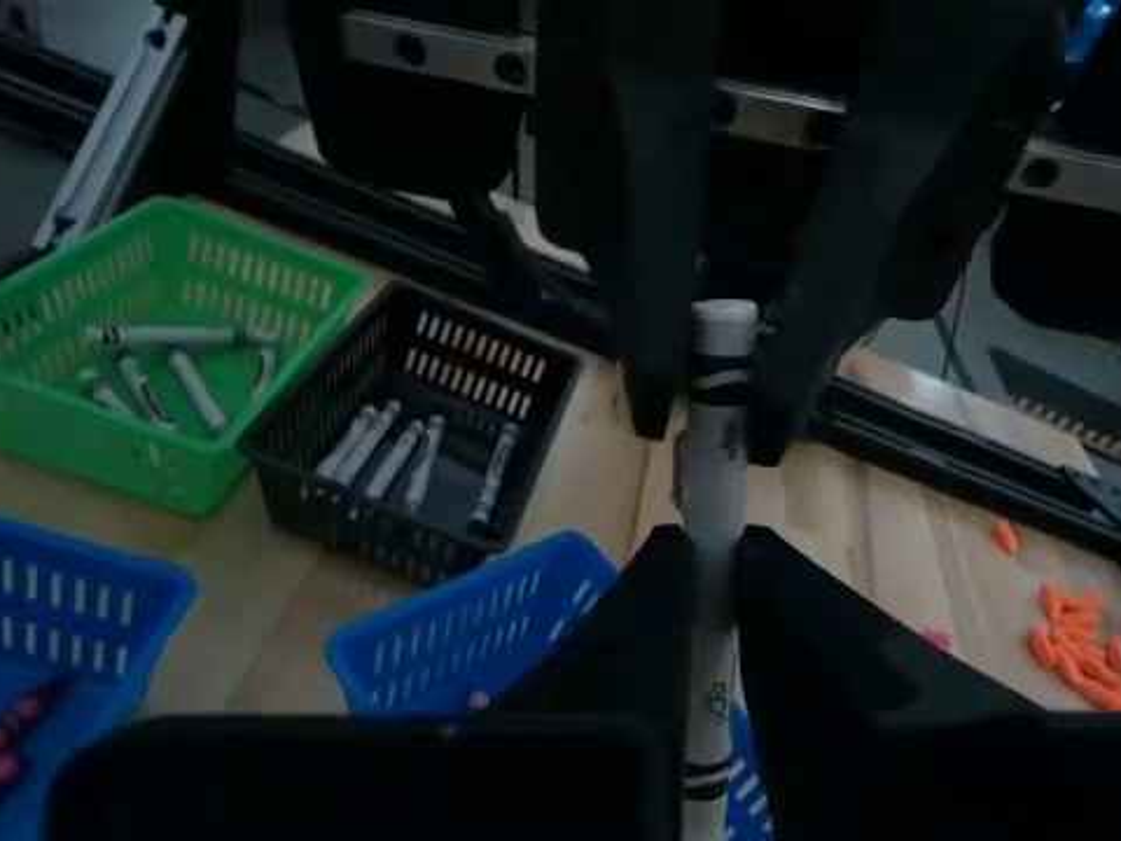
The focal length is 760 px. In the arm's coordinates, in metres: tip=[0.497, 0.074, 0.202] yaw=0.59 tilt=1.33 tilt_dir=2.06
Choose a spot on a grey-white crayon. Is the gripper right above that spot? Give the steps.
Grey-white crayon: at (711, 445)
Going straight down, the gripper lands at: (716, 554)
Gap right in the picture ≈ -0.009 m
Gap up in the picture ≈ -0.001 m
Picture right, in the arm's axes = (cos(yaw), sin(yaw)) = (cos(0.59), sin(0.59)) = (0.831, 0.556)
Picture up, in the arm's axes = (-sin(yaw), cos(yaw)) = (-0.556, 0.831)
Move = gap right × picture right + gap up × picture up = -0.009 × (0.831, 0.556) + (-0.001) × (-0.556, 0.831) = (-0.007, -0.006) m
New position = tip + move = (0.497, 0.074) + (-0.007, -0.006) = (0.490, 0.068) m
Length of the move = √((-0.007)² + (-0.006)²) = 0.009 m
Lined up (within 0.02 m)? 0.009 < 0.02, so yes
